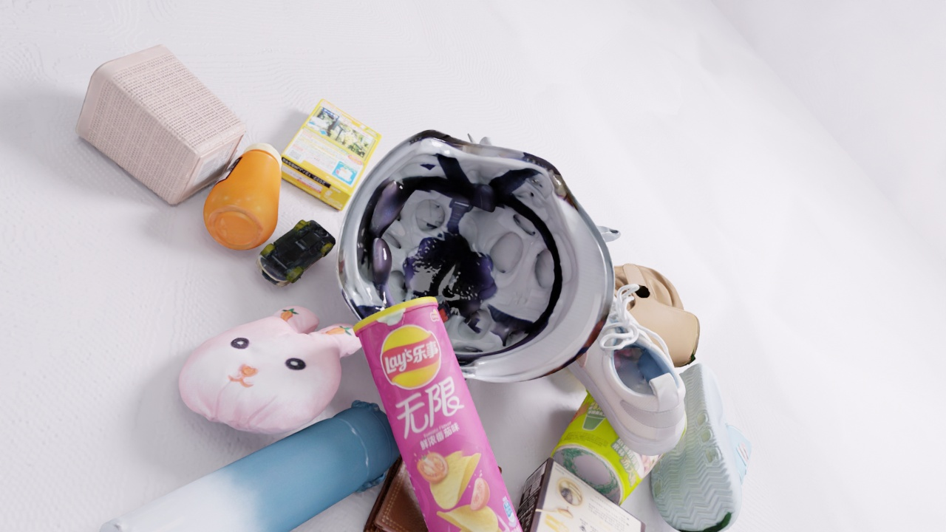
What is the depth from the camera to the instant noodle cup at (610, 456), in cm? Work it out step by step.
Edges: (568, 424), (638, 485)
Physical size across the view ~ 9.5 cm
Apparent size = sqrt((638 - 568)**2 + (485 - 424)**2) = 93 px
Focal length ~ 680 px
Depth = focal length * physical size / apparent size = 680 * 9.5 / 93 = 69.5 cm
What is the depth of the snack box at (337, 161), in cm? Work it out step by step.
Edges: (350, 115), (306, 192)
Physical size across the view ~ 10.3 cm
Apparent size = sqrt((350 - 306)**2 + (192 - 115)**2) = 89 px
Depth = focal length * physical size / apparent size = 680 * 10.3 / 89 = 78.7 cm
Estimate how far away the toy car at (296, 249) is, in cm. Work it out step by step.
Edges: (264, 277), (322, 227)
Physical size across the view ~ 7.6 cm
Apparent size = sqrt((322 - 264)**2 + (277 - 227)**2) = 77 px
Depth = focal length * physical size / apparent size = 680 * 7.6 / 77 = 67.1 cm
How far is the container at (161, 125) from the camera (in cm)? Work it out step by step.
Edges: (98, 66), (215, 180)
Physical size across the view ~ 15.4 cm
Apparent size = sqrt((215 - 98)**2 + (180 - 66)**2) = 163 px
Depth = focal length * physical size / apparent size = 680 * 15.4 / 163 = 64.2 cm
